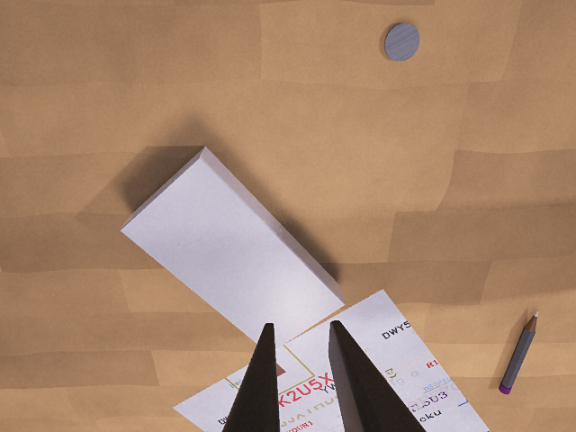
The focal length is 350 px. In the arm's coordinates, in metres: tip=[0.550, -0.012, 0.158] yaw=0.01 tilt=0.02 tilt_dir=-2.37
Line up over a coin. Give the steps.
Coin: pixel (401, 41)
Where the gripper would land: (282, 193)
Error right in the picture: about 0.063 m
Error up in the picture: about 0.085 m
Picture right, in the arm's axes = (cos(yaw), sin(yaw)) = (cos(0.01), sin(0.01)) = (1.000, 0.010)
Picture up, in the arm's axes = (-sin(yaw), cos(yaw)) = (-0.010, 1.000)
Move = error right * picture right + error up * picture up = 0.063 * (1.000, 0.010) + 0.085 * (-0.010, 1.000) = (0.062, 0.086) m
Goal = tip + move = (0.550, -0.012) + (0.062, 0.086) = (0.612, 0.074) m
Distance to move = sqrt(0.062^2 + 0.086^2) = 0.106 m
Lined up before moving (within 0.02 m)? 0.106 >= 0.02, so no
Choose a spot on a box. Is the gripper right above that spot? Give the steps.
Box: pixel (233, 252)
Where the gripper would land: (282, 193)
Error right in the picture: about -0.031 m
Error up in the picture: about -0.029 m
Picture right, in the arm's axes = (cos(yaw), sin(yaw)) = (cos(0.01), sin(0.01)) = (1.000, 0.010)
Picture up, in the arm's axes = (-sin(yaw), cos(yaw)) = (-0.010, 1.000)
Move = error right * picture right + error up * picture up = -0.031 * (1.000, 0.010) + (-0.029) * (-0.010, 1.000) = (-0.031, -0.029) m
Goal = tip + move = (0.550, -0.012) + (-0.031, -0.029) = (0.519, -0.041) m
Distance to move = sqrt((-0.031)^2 + (-0.029)^2) = 0.042 m
Lined up (within 0.02 m)? 0.042 >= 0.02, so no
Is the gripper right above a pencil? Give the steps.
Pencil: pixel (518, 355)
Where the gripper would land: (282, 193)
Error right in the picture: about 0.188 m
Error up in the picture: about -0.140 m
Picture right, in the arm's axes = (cos(yaw), sin(yaw)) = (cos(0.01), sin(0.01)) = (1.000, 0.010)
Picture up, in the arm's axes = (-sin(yaw), cos(yaw)) = (-0.010, 1.000)
Move = error right * picture right + error up * picture up = 0.188 * (1.000, 0.010) + (-0.140) * (-0.010, 1.000) = (0.189, -0.138) m
Goal = tip + move = (0.550, -0.012) + (0.189, -0.138) = (0.739, -0.150) m
Distance to move = sqrt(0.189^2 + (-0.138)^2) = 0.234 m
Lined up (within 0.02 m)? 0.234 >= 0.02, so no
